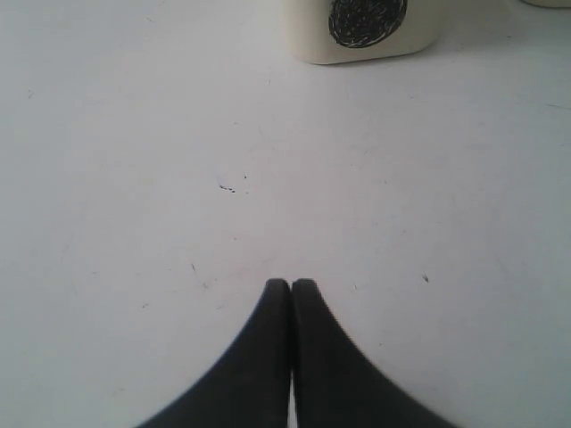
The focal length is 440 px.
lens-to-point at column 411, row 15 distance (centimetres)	33
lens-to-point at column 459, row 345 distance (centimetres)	24
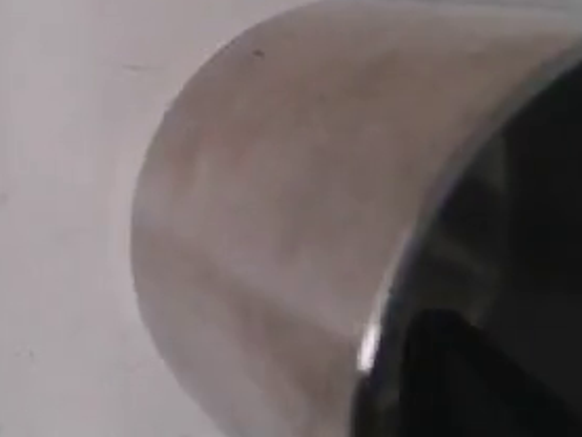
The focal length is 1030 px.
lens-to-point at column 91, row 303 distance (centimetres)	17
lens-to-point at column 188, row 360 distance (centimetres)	16
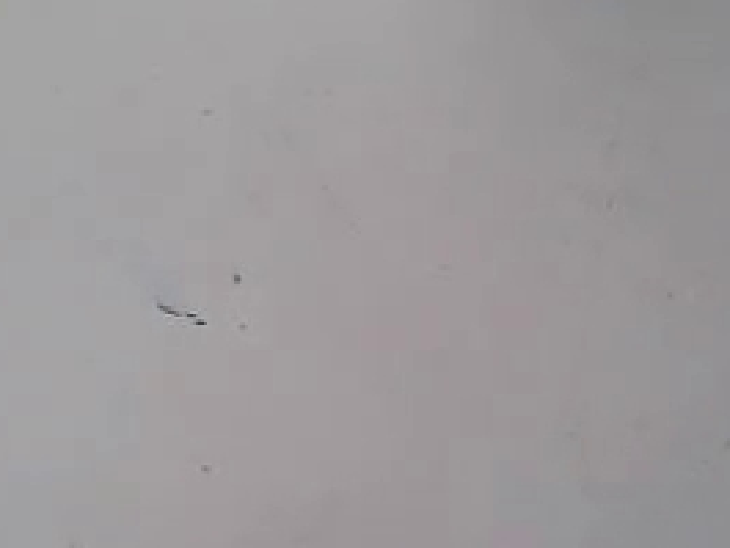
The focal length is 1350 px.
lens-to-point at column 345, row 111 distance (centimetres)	36
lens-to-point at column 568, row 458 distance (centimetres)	28
